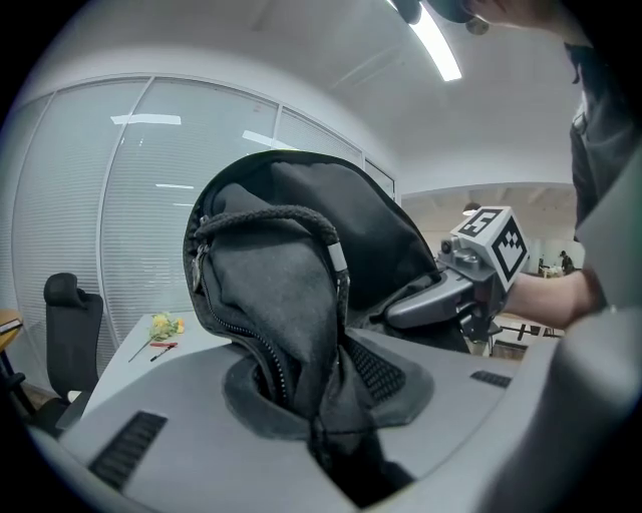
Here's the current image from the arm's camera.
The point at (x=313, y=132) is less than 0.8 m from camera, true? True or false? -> false
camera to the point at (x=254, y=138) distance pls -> 0.91 m
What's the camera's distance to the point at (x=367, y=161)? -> 1.81 m
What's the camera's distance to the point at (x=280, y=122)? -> 1.02 m
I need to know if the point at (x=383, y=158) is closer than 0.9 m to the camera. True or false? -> false
